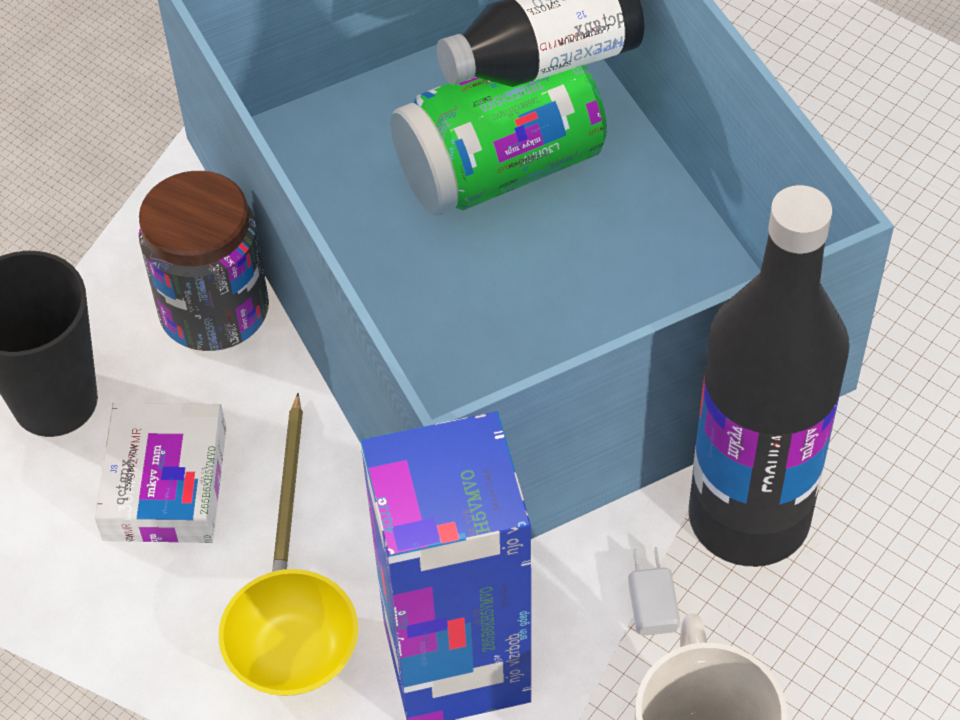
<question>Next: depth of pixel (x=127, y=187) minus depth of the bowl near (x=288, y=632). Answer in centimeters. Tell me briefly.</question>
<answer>Estimated 106 centimetres.</answer>
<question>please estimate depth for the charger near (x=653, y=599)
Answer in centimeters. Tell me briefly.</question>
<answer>123 centimetres, roughly.</answer>
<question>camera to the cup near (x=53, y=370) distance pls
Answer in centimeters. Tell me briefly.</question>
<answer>Maybe 126 centimetres.</answer>
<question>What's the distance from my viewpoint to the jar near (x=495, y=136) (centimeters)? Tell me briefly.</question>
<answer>Estimated at 136 centimetres.</answer>
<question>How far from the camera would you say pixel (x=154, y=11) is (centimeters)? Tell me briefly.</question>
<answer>Roughly 245 centimetres from the viewpoint.</answer>
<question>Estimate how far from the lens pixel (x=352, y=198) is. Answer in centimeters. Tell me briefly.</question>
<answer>About 143 centimetres from the camera.</answer>
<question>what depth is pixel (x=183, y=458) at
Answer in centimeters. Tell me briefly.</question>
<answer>Somewhere near 128 centimetres.</answer>
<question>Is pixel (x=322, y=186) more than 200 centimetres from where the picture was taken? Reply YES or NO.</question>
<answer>NO</answer>
